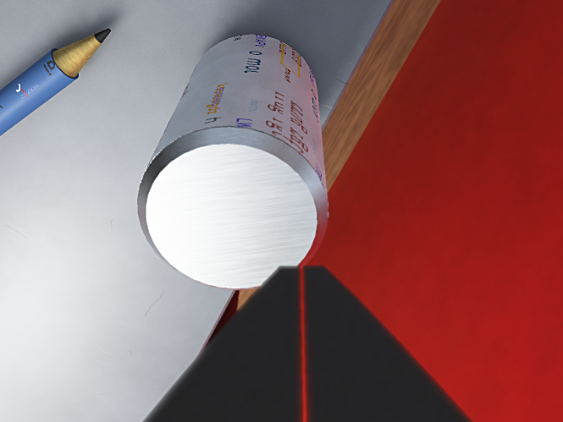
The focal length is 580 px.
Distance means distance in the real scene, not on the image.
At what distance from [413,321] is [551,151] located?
0.888 feet

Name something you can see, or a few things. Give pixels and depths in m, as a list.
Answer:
- marker (35, 87): 0.283 m
- can (239, 168): 0.186 m

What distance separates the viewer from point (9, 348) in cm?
39.9

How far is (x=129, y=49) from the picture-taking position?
0.949 feet

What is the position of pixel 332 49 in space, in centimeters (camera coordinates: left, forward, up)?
(-2.5, 28.7, 8.0)

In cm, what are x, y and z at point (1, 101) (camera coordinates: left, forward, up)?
(13.9, 28.8, 5.5)

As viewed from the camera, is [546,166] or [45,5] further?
[546,166]

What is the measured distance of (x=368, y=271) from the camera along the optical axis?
3.091 feet

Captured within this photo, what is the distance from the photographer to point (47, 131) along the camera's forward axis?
0.314 meters

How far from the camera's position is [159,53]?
290mm

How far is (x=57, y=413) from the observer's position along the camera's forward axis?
1.422 ft

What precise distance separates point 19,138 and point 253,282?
0.182 meters

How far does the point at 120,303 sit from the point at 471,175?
520 millimetres

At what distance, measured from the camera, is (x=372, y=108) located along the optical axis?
124.3cm

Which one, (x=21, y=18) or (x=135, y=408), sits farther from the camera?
(x=135, y=408)

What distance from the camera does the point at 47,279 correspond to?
36.7cm

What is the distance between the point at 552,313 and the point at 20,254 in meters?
0.436
